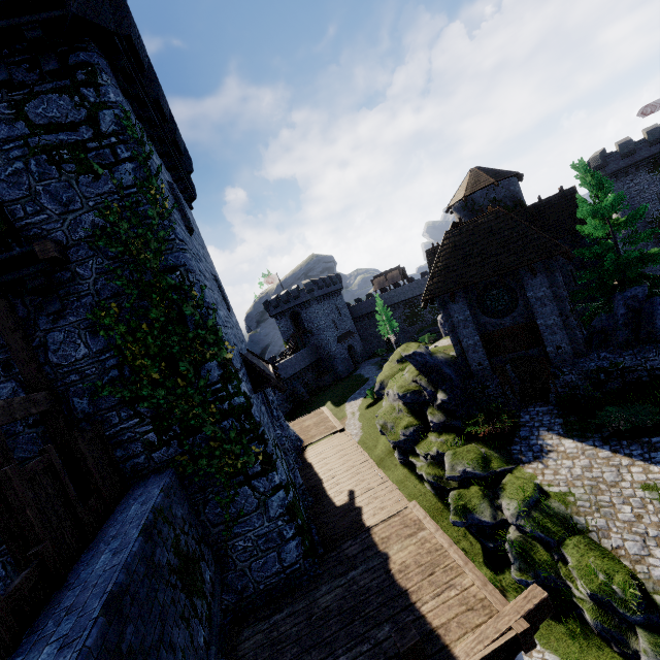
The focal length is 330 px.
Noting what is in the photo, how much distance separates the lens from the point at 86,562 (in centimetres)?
471

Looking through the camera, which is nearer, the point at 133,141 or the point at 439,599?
the point at 439,599

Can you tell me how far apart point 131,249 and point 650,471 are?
703 inches

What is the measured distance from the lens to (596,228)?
1675 cm

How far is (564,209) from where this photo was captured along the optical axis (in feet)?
82.1

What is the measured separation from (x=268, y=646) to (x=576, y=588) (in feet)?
31.0

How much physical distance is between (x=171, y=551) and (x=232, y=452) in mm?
2454

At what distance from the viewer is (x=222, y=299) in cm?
1289

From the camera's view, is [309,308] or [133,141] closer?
[133,141]

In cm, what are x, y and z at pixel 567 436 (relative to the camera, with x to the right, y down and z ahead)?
(1062, 477, 1475)

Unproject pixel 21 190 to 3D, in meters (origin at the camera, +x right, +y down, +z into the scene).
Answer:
(-6.74, -3.05, 7.20)

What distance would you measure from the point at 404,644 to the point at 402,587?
7.21 ft

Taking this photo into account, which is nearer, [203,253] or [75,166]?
[75,166]

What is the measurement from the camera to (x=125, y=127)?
25.3 ft

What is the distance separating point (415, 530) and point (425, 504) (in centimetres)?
1049

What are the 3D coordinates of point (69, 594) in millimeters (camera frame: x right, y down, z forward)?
(-3206, 3256, 4062)

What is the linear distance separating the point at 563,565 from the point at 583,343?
1003 centimetres

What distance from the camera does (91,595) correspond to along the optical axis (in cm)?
386

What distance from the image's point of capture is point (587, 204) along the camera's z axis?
57.4ft

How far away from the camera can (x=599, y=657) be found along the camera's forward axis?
30.4 feet

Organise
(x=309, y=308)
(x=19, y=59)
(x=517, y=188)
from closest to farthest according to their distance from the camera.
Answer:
(x=19, y=59) → (x=517, y=188) → (x=309, y=308)

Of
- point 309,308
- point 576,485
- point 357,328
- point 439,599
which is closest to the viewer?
point 439,599

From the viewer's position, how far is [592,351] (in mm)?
16375
